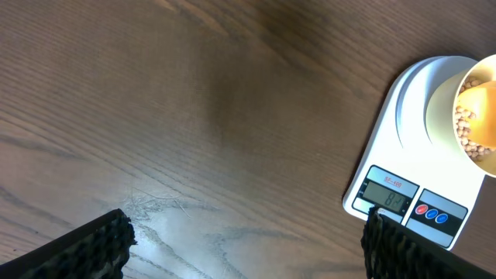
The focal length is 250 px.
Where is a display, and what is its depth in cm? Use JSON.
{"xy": [384, 197], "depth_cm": 28.3}
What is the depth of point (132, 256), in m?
0.259
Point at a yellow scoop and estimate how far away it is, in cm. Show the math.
Pixel: (477, 97)
Edges: (477, 86), (477, 142)
Apparent size = 142 − 86 = 56 px
True size ≈ 5.7 cm
Depth = focal length × true size / apparent size = 250 × 5.7 / 56 = 25.4 cm
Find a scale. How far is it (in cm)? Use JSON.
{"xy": [412, 179], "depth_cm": 28.5}
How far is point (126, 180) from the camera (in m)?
0.260
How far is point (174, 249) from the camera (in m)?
0.266
